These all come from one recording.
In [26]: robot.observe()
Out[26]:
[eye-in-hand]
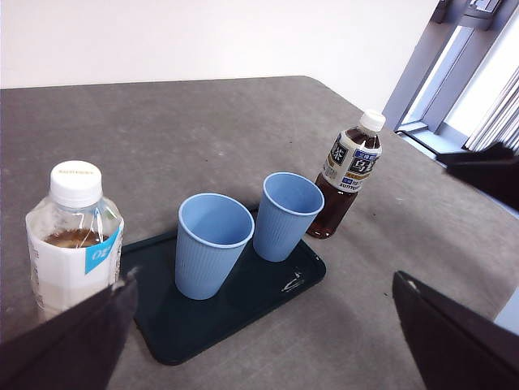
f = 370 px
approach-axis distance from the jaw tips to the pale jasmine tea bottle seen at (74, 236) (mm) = 117
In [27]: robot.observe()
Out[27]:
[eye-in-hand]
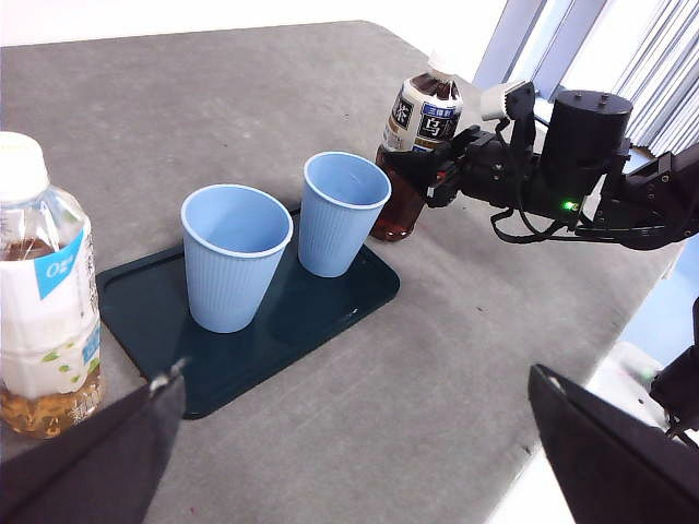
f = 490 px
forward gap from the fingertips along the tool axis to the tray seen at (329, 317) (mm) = 328
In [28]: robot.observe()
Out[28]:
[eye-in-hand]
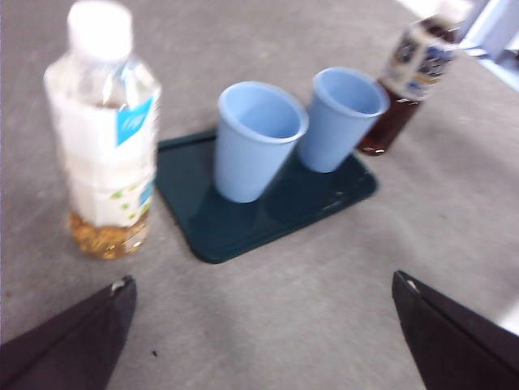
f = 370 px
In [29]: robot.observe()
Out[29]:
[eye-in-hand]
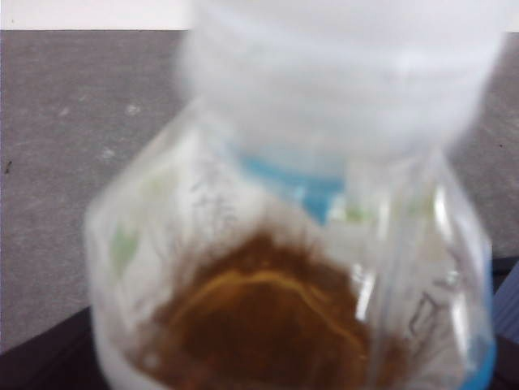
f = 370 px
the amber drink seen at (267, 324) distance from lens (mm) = 197
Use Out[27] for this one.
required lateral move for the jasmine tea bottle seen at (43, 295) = left
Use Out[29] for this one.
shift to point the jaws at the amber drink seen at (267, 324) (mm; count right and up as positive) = 0, -63
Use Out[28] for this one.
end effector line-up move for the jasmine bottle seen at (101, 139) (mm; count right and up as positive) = -97, 26
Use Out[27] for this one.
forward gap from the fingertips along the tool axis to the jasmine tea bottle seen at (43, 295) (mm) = 120
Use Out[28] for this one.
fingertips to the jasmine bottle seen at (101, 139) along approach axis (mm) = 110
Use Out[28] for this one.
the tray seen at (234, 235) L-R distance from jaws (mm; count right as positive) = -33
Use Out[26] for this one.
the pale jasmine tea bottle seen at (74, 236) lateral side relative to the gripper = left
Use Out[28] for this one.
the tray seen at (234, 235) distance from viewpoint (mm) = 380
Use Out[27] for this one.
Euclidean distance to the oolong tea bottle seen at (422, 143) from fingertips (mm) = 419
